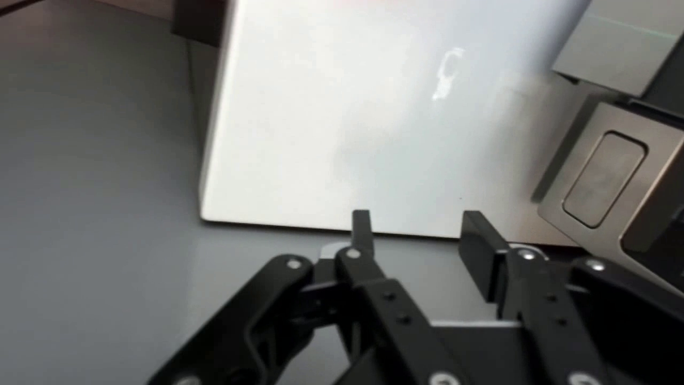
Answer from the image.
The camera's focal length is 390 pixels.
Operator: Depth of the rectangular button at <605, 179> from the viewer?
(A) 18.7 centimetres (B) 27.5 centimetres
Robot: (B)
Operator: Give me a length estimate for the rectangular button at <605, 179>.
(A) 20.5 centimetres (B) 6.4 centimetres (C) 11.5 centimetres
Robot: (B)
